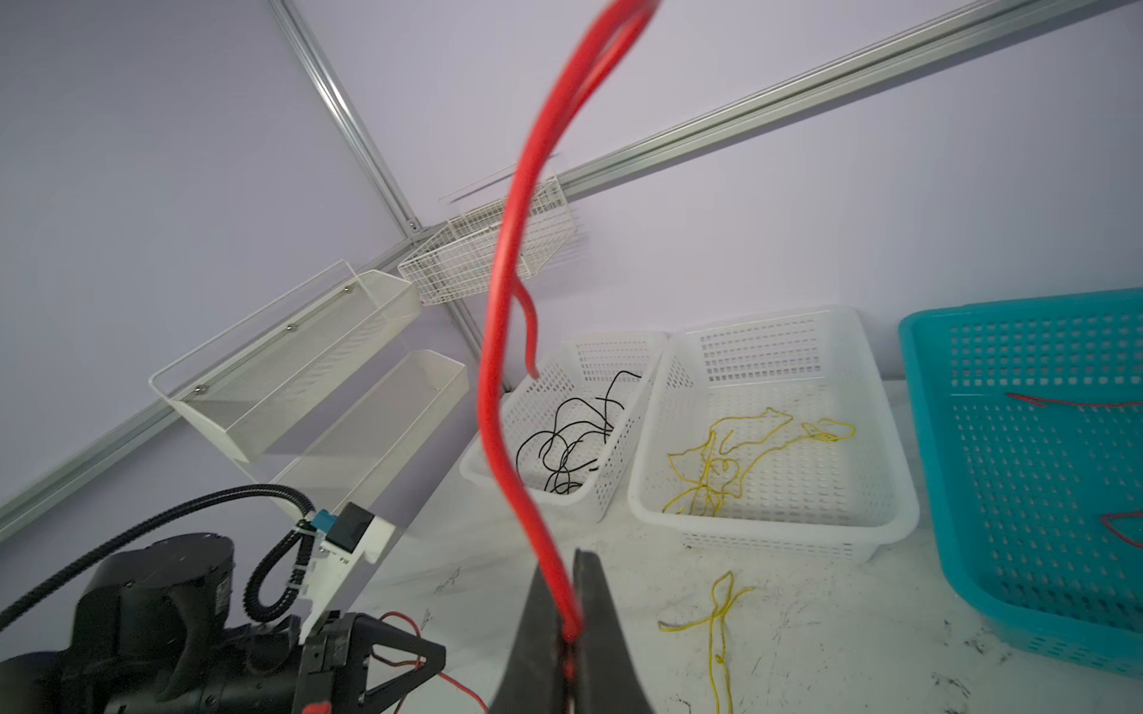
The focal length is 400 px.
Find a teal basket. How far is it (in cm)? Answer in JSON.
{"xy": [1030, 469], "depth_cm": 41.0}
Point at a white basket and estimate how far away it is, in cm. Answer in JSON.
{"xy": [827, 499], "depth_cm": 46.8}
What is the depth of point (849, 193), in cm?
48.6
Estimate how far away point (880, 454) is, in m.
0.397
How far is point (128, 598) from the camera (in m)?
0.237
